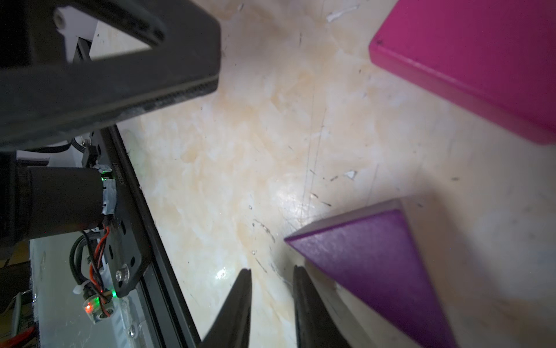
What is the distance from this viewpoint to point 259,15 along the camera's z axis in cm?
12.6

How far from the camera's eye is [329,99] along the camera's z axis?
0.324 feet

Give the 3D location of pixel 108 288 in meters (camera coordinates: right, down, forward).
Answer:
(-0.169, 0.117, 0.202)

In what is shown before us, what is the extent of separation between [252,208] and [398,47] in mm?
101

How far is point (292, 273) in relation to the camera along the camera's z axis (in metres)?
0.106

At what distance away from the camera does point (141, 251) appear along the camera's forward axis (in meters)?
0.178

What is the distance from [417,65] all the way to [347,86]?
1.18 inches

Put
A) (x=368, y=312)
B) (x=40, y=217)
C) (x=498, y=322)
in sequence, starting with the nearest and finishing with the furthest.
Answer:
(x=498, y=322) < (x=368, y=312) < (x=40, y=217)

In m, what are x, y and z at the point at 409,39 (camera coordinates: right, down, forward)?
(0.050, -0.042, 0.070)

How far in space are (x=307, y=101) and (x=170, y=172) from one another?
0.136m

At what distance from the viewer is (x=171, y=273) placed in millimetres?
170

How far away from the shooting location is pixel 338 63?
97 mm

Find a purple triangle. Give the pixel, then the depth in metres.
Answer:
[375, 264], 0.059 metres

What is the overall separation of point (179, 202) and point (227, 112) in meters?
0.084

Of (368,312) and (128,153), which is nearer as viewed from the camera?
(368,312)

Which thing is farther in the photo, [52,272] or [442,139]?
[52,272]

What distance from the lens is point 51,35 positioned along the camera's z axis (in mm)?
72

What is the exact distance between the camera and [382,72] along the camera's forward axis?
0.086 m
